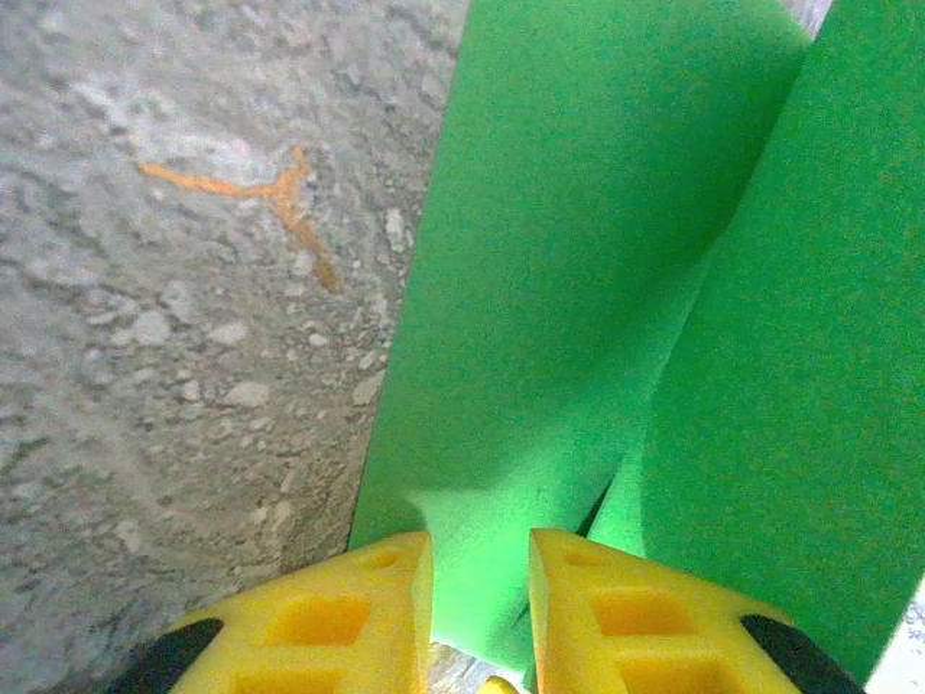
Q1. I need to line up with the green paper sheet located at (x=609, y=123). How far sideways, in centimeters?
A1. right 1.7

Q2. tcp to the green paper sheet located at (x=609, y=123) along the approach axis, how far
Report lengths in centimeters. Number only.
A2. 1.0

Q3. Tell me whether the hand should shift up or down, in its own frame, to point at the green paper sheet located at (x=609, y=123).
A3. up

